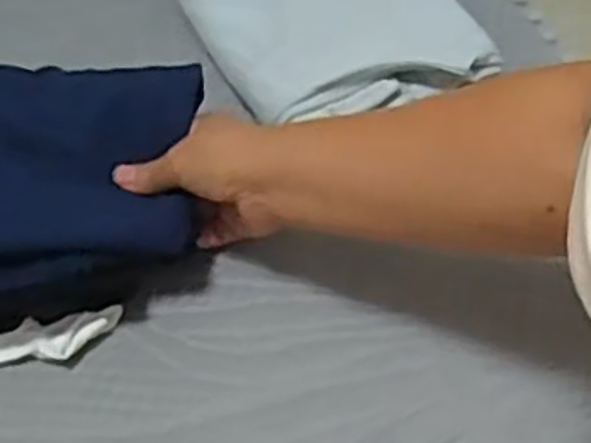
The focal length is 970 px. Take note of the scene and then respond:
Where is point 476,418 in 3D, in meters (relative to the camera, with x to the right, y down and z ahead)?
(0.103, 0.112, 0.548)

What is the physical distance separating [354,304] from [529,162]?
0.204 meters

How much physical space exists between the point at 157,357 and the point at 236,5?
0.275m

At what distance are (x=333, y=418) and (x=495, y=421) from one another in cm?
9.2

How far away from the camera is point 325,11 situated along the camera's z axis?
688 mm

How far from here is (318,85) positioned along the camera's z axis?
0.665 metres

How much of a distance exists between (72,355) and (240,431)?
0.113 m

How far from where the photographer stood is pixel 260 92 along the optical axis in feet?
2.228

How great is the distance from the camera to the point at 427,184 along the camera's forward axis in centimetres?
45.9

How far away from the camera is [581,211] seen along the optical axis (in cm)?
34.7

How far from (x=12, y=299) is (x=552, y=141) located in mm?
334

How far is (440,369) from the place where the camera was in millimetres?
562

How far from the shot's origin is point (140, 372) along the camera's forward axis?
58.2 centimetres

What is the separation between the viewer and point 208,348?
23.15 inches

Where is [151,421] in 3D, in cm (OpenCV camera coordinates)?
(-8.1, 11.4, 56.1)

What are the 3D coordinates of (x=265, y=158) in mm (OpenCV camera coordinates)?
(-16, -35, 534)

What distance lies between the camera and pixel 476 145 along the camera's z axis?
440mm

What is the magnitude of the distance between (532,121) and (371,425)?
0.215 meters
